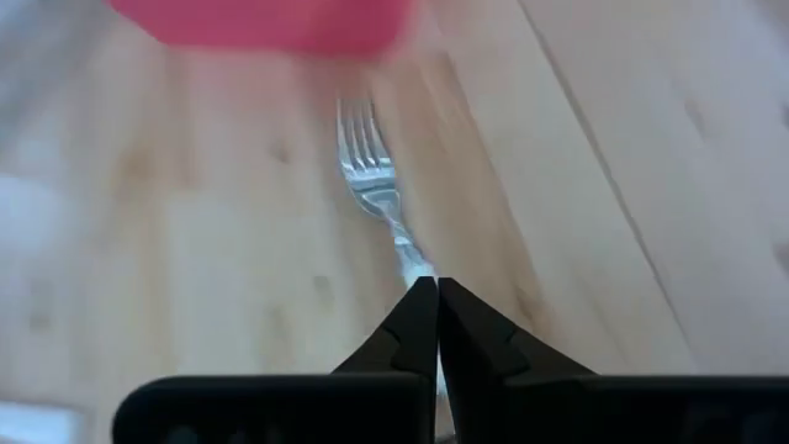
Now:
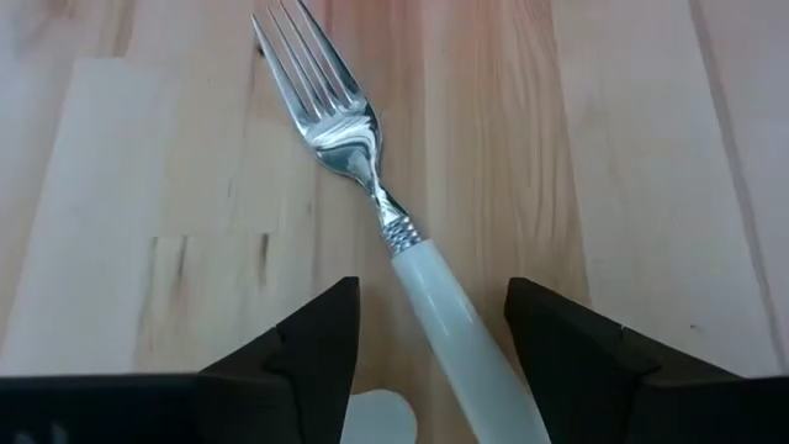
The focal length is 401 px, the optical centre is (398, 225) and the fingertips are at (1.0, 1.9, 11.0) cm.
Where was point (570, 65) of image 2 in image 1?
[479, 112]
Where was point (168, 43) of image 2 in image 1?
[222, 169]
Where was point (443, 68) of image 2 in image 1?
[404, 139]
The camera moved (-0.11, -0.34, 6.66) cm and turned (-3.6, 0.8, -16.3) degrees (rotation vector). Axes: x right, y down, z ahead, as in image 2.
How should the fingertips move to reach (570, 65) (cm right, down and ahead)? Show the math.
Match in image 1: (479, 112)
Lens distortion: small
Without the rotation = (479, 112) rotated by (3.6, -0.8, 16.3) degrees = (507, 112)
Disparity in x = 507 - 570 = -63 px
Pixels from centre = 507 - 398 = 109 px
Depth = (focal length · move right - pixels from centre · move ahead) / disparity = (401 · (-0.11) - 109 · 6.66) / (-63) = (-44.11 - 725.94) / (-63) = -770.05 / (-63) = 12.2 cm
Right of the camera = (x - centre x) · depth / focal length = (570 - 398) · 12.2 / 401 = 5.2 cm
Down from the camera = (y - centre y) · depth / focal length = (65 - 225) · 12.2 / 401 = -4.9 cm
Offset = (right, down, depth) - fingertips = (5.2, -4.9, 12.2) - (1.0, 1.9, 11.0) = (4.2, -6.8, 1.2) cm
Between the fingers? no
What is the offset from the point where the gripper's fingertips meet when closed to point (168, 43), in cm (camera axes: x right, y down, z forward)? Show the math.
Match in image 1: (222, 169)
Lens distortion: small
Without the rotation = (222, 169) rotated by (3.6, -0.8, 16.3) degrees = (240, 94)
Disparity in x = 240 - 168 = 72 px
Pixels from centre = 240 - 398 = -158 px
Depth = (focal length · move right - pixels from centre · move ahead) / disparity = (401 · (-0.11) - (-158) · 6.66) / 72 = (-44.11 - (-1052.28)) / 72 = 1008.17 / 72 = 14.0 cm
Right of the camera ≈ -8.2 cm
Down from the camera ≈ -6.4 cm
Offset = (right, down, depth) - fingertips = (-8.2, -6.4, 14.0) - (1.0, 1.9, 11.0) = (-9.2, -8.3, 3.0) cm
Between the fingers? no
